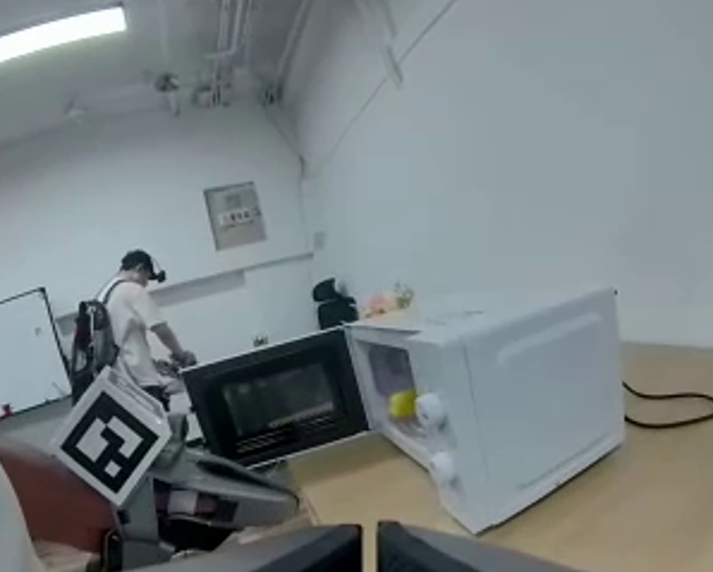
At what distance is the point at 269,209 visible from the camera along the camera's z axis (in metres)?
3.232

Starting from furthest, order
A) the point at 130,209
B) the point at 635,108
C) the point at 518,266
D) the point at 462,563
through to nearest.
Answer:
the point at 130,209, the point at 518,266, the point at 635,108, the point at 462,563

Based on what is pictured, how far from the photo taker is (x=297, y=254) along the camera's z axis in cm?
329.7

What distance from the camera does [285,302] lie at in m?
3.226

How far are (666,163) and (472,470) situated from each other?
914mm

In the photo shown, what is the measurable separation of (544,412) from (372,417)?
0.423 meters

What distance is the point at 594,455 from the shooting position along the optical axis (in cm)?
40.9

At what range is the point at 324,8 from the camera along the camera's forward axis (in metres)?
2.241

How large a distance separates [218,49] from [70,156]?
1516 mm

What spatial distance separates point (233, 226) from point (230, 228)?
3.1cm

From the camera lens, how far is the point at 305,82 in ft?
9.255

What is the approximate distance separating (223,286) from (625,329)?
288.0 cm

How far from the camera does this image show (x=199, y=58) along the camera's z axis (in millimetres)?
2547

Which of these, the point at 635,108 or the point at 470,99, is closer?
the point at 635,108

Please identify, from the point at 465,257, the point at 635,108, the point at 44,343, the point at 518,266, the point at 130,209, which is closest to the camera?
the point at 635,108

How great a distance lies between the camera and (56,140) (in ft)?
8.409

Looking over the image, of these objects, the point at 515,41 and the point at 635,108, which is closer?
the point at 635,108

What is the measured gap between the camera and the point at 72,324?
2.514 meters

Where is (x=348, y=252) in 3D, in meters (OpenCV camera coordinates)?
(-0.064, -0.254, 2.749)

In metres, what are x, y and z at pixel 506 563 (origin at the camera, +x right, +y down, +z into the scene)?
(0.037, 0.066, 0.068)

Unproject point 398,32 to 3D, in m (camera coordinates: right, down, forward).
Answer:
(0.196, -1.270, 1.655)

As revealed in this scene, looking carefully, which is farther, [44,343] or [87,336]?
[44,343]

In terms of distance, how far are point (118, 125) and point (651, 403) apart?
12.514ft
